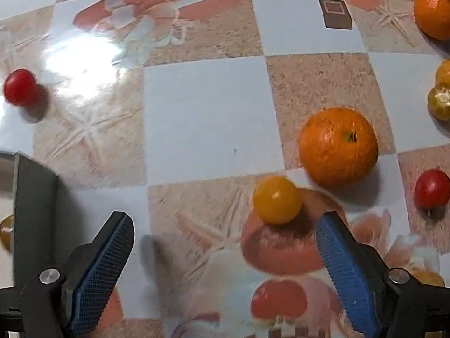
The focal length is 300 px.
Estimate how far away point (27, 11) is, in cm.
16.6
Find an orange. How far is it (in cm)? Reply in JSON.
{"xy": [338, 145], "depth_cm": 11.4}
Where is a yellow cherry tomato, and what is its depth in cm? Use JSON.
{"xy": [277, 199], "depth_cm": 11.8}
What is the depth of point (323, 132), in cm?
11.8
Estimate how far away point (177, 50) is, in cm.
15.7
